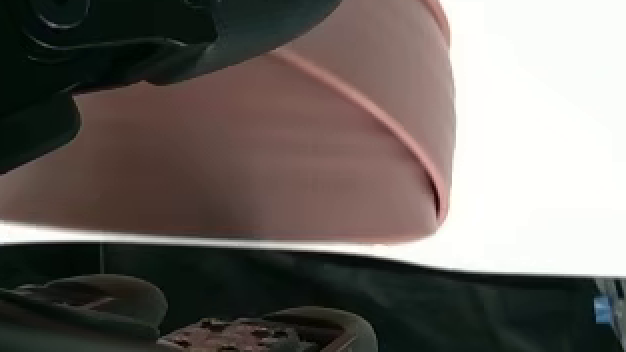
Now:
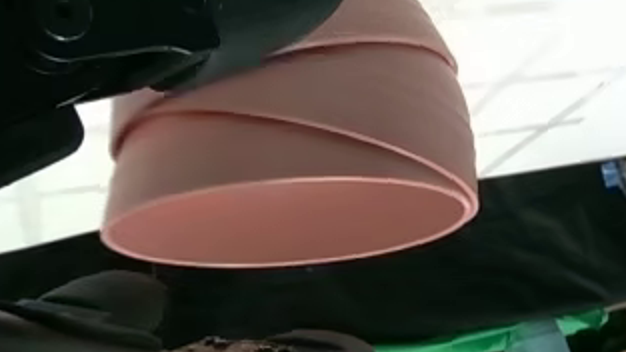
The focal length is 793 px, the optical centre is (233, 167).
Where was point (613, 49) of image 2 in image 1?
out of view
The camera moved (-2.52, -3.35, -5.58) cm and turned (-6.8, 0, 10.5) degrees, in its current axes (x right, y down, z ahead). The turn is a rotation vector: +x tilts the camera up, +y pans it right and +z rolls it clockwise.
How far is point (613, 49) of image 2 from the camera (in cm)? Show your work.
Same point in image 1: out of view, so can't triangulate
Depth by eye ≈ 44.6 cm
